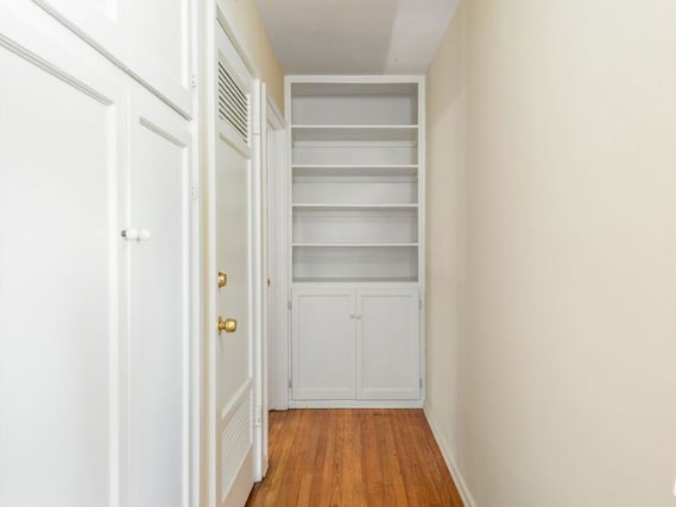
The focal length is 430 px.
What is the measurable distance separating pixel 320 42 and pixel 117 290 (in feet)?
7.87

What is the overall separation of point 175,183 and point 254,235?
41.3 inches

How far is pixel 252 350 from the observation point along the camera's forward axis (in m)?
2.31

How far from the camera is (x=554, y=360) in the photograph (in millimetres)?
1213

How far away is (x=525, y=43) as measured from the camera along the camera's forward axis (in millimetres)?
1405

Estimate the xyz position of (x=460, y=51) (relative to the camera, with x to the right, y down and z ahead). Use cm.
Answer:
(66, -108, 227)

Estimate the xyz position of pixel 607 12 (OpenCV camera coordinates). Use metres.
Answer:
(0.60, -0.54, 0.94)

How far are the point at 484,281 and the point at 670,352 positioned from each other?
1.12 m

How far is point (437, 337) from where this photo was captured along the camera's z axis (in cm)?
290

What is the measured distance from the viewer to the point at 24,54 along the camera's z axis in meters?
0.67

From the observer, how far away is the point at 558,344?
1.18m

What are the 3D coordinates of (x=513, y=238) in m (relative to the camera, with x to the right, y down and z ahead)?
(0.63, -0.06, 1.52)

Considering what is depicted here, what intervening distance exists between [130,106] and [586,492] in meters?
1.43

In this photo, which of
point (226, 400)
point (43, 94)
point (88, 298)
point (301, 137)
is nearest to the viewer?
point (43, 94)

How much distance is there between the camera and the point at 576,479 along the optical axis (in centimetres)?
108

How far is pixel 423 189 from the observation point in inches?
132

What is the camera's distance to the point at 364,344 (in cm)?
340

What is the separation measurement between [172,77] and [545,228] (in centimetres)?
120

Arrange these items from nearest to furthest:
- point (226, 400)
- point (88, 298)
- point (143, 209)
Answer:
1. point (88, 298)
2. point (143, 209)
3. point (226, 400)

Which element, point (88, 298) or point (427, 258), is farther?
point (427, 258)

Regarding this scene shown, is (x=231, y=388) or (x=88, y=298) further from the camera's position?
(x=231, y=388)

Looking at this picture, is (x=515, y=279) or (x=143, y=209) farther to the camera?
(x=515, y=279)

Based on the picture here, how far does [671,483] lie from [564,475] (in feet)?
1.42
